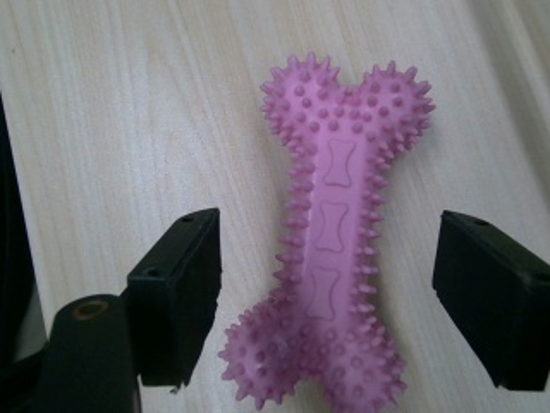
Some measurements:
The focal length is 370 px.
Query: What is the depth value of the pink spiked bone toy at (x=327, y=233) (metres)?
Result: 0.118 m
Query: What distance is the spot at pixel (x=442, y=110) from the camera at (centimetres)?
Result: 14.5 cm
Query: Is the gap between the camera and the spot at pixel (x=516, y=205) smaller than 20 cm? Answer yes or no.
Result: Yes
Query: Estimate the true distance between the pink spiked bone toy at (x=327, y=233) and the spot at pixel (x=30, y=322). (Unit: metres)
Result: 0.209 m
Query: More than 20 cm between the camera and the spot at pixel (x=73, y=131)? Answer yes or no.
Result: No
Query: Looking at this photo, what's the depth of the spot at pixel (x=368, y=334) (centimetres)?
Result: 11.6 cm
